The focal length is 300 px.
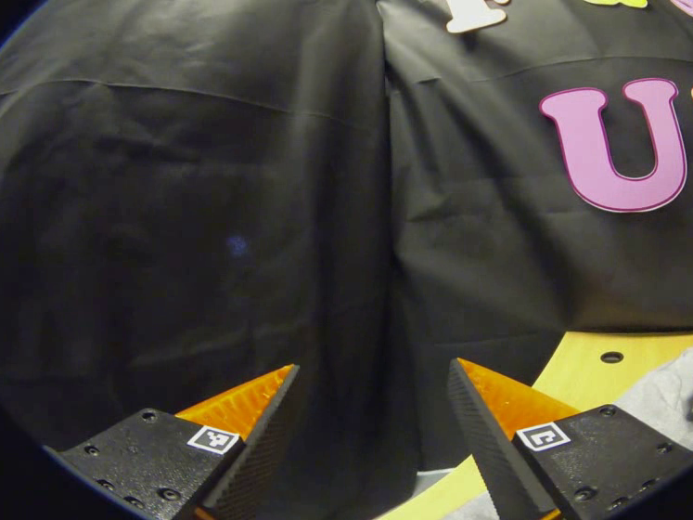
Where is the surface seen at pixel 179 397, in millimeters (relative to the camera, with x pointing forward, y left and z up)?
(281, 204, -192)

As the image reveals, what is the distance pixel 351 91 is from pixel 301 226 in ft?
1.173

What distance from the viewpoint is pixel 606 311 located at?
47.5 centimetres

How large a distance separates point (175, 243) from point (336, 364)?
343 mm

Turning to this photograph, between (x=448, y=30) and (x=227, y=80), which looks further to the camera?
(x=448, y=30)

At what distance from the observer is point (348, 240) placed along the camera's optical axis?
528 mm

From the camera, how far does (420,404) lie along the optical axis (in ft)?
2.425

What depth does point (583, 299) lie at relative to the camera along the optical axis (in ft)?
1.674

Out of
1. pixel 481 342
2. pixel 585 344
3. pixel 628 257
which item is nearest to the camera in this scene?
pixel 628 257

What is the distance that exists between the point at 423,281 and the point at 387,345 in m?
0.192

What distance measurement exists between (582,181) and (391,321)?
54.8cm

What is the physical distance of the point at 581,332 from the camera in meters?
0.533

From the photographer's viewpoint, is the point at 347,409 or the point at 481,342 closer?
the point at 347,409

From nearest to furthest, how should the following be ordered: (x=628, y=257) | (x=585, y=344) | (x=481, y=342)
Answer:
(x=628, y=257)
(x=585, y=344)
(x=481, y=342)

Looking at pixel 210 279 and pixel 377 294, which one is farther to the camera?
pixel 377 294

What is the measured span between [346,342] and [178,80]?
53.5cm

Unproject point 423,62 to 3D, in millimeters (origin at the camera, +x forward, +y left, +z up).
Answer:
(576, -184, 564)

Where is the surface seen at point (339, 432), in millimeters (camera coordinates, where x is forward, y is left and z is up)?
(487, 23, -379)

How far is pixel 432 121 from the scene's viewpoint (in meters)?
0.606

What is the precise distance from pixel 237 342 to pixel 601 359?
2.141 ft

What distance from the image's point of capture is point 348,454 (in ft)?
1.644

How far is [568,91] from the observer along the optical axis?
1.261ft

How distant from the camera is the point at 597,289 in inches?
18.85
